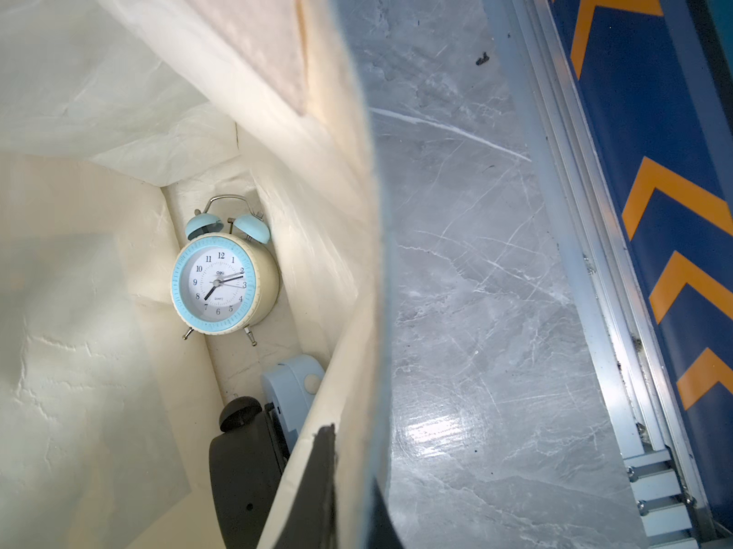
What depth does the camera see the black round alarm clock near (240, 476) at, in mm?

Maybe 210 mm.

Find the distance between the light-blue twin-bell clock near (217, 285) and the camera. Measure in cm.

The camera is 26.4 cm from the light-blue twin-bell clock near (217, 285).

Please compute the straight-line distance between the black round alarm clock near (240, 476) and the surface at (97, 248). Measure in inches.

About 8.5 in.

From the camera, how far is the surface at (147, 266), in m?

Its depth is about 0.280 m.

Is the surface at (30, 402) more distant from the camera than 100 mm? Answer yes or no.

yes

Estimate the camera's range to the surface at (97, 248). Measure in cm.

Approximately 24.8 cm.

